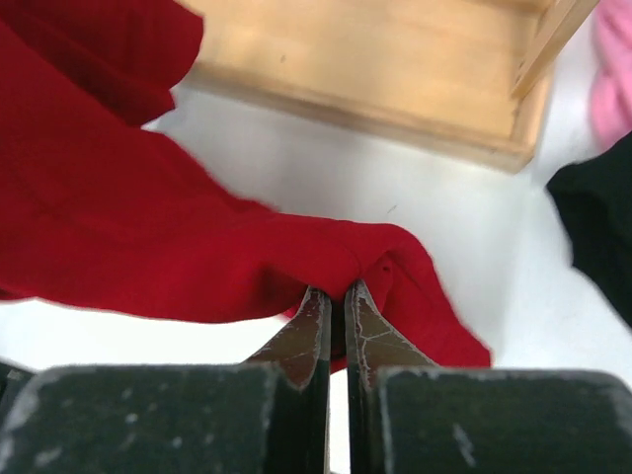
Query: From the camera's point of view, is the spot at x=342, y=154 more than 40 cm away? (Y/N)
Result: Y
Query: Depth estimate for the spot at x=183, y=348, please. In centimeters, please.
Result: 51.1
Query: Work out how far the spot at x=372, y=173 is from the camera's viewpoint. In centimeters, please.
Result: 52.8
Query: Work out how far the spot at x=439, y=261 is from the camera's viewpoint. In centimeters, please.
Result: 50.2
